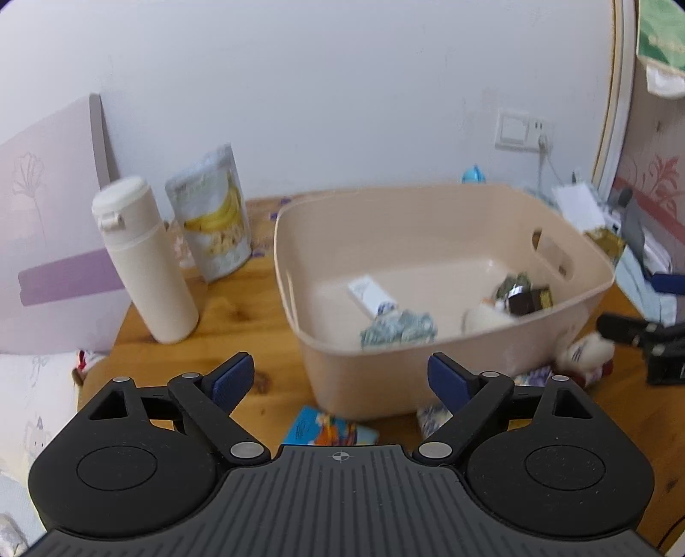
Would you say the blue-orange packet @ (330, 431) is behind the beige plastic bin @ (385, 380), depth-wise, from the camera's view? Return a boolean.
true
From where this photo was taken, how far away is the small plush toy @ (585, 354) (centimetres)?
23.1 centimetres
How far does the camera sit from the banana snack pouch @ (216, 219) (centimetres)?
37.1 centimetres
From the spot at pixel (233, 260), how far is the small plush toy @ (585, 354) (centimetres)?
42.0 centimetres
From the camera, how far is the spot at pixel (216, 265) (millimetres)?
389 millimetres
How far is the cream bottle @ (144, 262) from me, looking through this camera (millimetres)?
249 millimetres
